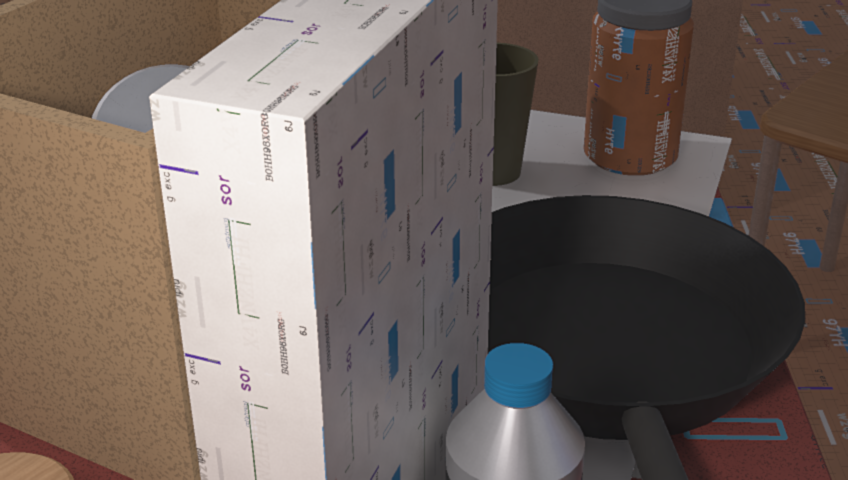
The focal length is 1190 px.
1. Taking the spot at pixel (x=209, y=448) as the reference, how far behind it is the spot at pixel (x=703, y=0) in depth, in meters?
1.728 m
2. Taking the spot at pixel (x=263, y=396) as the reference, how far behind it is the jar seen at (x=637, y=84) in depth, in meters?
0.507 m
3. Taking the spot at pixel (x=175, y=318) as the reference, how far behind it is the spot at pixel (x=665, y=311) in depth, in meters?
0.215 m
